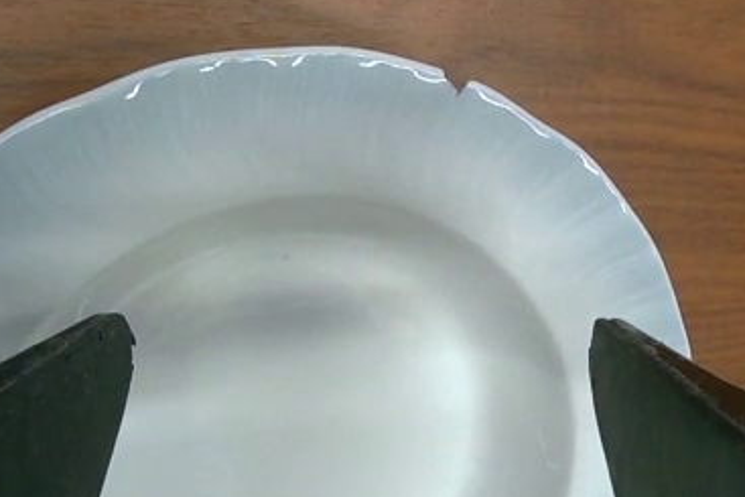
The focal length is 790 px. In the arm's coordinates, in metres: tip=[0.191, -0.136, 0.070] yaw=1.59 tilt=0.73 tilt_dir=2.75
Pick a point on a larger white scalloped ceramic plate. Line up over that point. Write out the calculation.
Larger white scalloped ceramic plate: pixel (360, 264)
Spot straight below the gripper: (296, 268)
Offset right in the picture ~ 0.016 m
Offset up in the picture ~ 0.000 m
Picture right, in the arm's axes = (cos(yaw), sin(yaw)) = (cos(1.59), sin(1.59)) = (-0.019, 1.000)
Picture up, in the arm's axes = (-sin(yaw), cos(yaw)) = (-1.000, -0.019)
Move = offset right * picture right + offset up * picture up = 0.016 * (-0.019, 1.000) + 0.000 * (-1.000, -0.019) = (0.000, 0.016) m
New position = tip + move = (0.191, -0.136) + (0.000, 0.016) = (0.191, -0.120) m
Length of the move = sqrt(0.000**2 + 0.016**2) = 0.016 m
Lined up already (within 0.02 m)? 0.016 < 0.02, so yes
